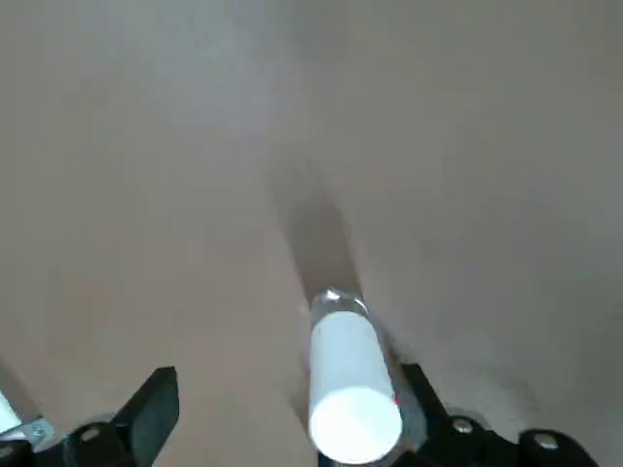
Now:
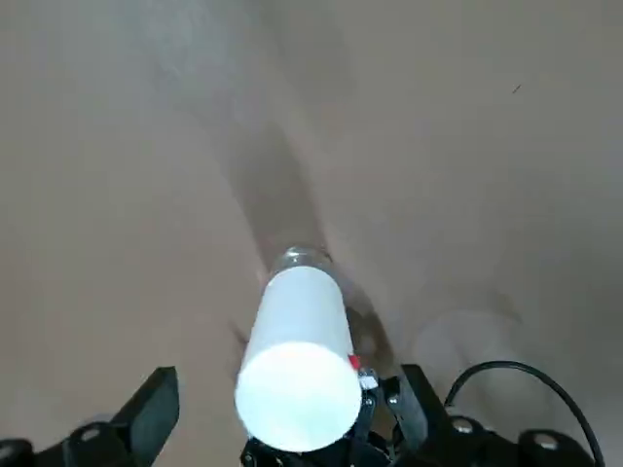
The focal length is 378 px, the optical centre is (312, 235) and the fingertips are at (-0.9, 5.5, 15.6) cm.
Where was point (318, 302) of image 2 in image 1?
[365, 349]
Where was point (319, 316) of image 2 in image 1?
[368, 363]
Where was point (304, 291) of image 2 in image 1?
[351, 337]
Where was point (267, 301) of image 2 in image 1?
[321, 344]
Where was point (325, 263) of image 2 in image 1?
[363, 307]
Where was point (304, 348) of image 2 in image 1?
[362, 392]
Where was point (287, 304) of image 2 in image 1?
[343, 350]
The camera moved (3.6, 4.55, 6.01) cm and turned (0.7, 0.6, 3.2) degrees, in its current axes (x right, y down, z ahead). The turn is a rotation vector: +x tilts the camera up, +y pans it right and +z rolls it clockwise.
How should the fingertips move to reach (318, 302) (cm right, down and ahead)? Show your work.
In image 1: (365, 349)
Lens distortion: small
Corrected for the turn = (365, 349) rotated by (-0.7, -0.6, -3.2) degrees = (368, 351)
Parallax in x = 368 - 318 = 50 px
Pixels from centre = 368 - 312 = 56 px
Depth = (focal length · move right - pixels from centre · move ahead) / parallax = (378 · 3.6 - 56 · 6.01) / 50 = (1360.8 - 336.56) / 50 = 1024.24 / 50 = 20.5 cm
Right of the camera = (x - centre x) · depth / focal length = (318 - 312) · 20.5 / 378 = 0.3 cm
Down from the camera = (y - centre y) · depth / focal length = (302 - 235) · 20.5 / 378 = 3.6 cm
From the fingertips = (right, down, depth) - fingertips = (0.3, 3.6, 20.5) - (-0.9, 5.5, 15.6) = (1.2, -1.9, 4.9) cm
Between the fingers? no
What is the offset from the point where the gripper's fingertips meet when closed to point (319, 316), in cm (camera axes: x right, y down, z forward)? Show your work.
In image 1: (368, 363)
Lens distortion: small
Corrected for the turn = (368, 363) rotated by (-0.7, -0.6, -3.2) degrees = (371, 365)
Parallax in x = 371 - 319 = 52 px
Pixels from centre = 371 - 312 = 59 px
Depth = (focal length · move right - pixels from centre · move ahead) / parallax = (378 · 3.6 - 59 · 6.01) / 52 = (1360.8 - 354.59) / 52 = 1006.21 / 52 = 19.4 cm
Right of the camera = (x - centre x) · depth / focal length = (319 - 312) · 19.4 / 378 = 0.4 cm
Down from the camera = (y - centre y) · depth / focal length = (316 - 235) · 19.4 / 378 = 4.2 cm
From the fingertips = (right, down, depth) - fingertips = (0.4, 4.2, 19.4) - (-0.9, 5.5, 15.6) = (1.3, -1.3, 3.8) cm
Between the fingers? no
